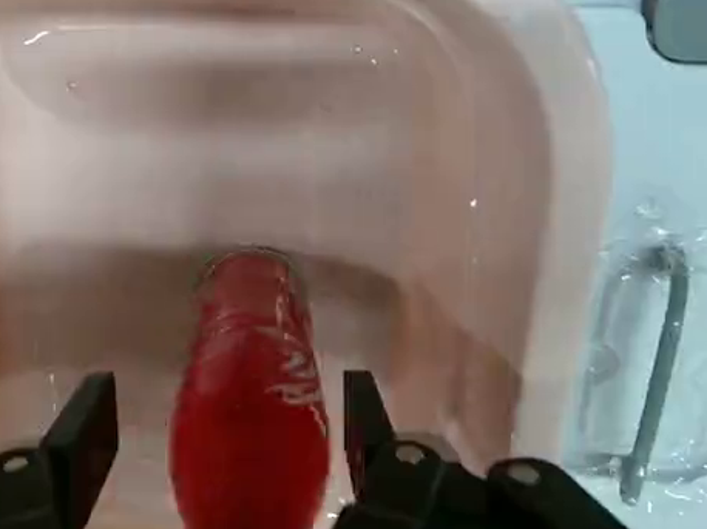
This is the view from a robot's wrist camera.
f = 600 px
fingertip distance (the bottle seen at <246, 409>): 3.6 cm
